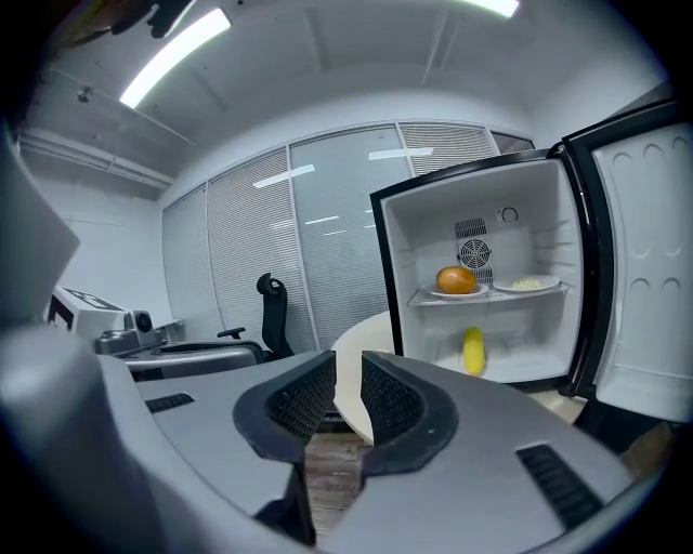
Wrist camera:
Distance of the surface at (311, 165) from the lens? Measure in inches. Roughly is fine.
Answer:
53
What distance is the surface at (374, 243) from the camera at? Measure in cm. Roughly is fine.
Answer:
132
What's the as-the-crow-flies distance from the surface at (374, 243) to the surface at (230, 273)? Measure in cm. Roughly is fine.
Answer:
144
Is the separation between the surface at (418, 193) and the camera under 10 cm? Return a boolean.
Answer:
False
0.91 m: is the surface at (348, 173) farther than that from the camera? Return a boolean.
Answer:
True
